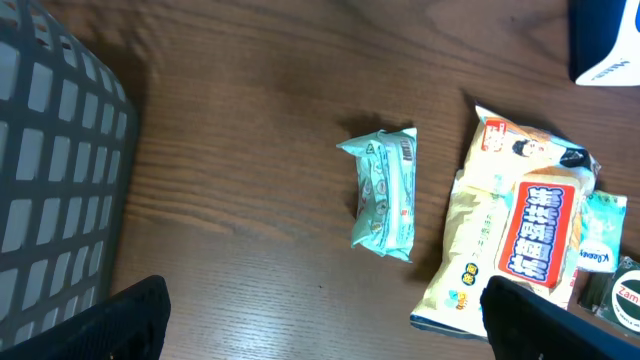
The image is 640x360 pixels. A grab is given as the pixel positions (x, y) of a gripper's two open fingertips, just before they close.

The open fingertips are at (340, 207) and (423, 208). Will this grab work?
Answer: Yes

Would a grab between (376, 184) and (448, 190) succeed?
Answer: No

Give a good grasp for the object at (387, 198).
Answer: [[346, 189], [419, 194]]

